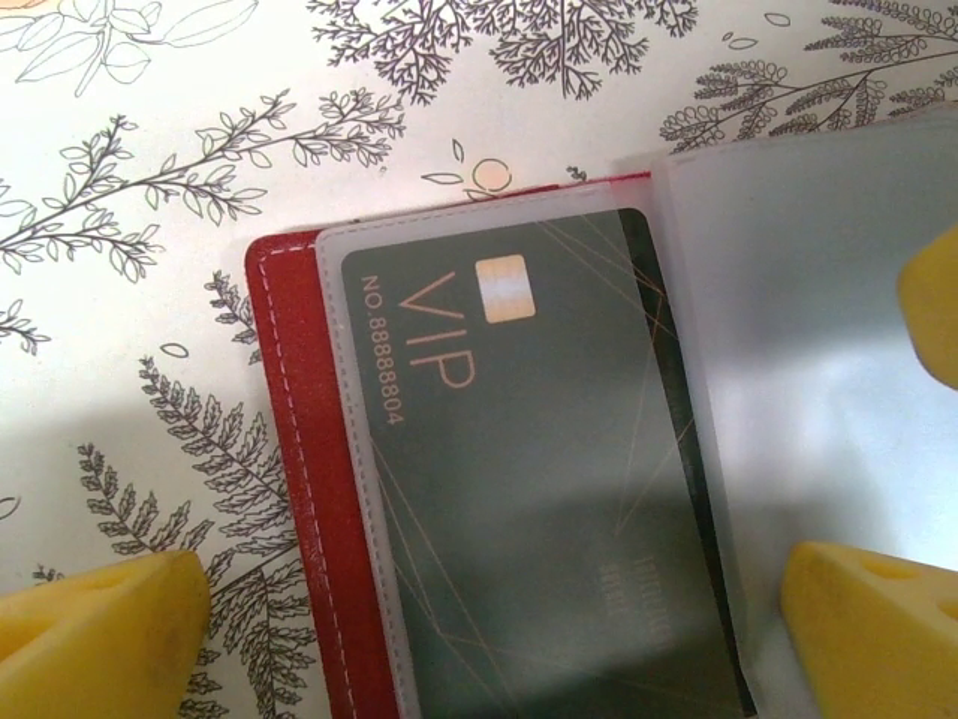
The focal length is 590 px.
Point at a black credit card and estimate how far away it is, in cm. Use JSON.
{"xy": [560, 590], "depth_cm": 8.9}
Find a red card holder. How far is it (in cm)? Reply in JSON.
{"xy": [280, 261], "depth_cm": 10.0}
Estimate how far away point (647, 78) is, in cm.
12.0
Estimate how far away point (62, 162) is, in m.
0.113
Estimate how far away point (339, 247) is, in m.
0.100
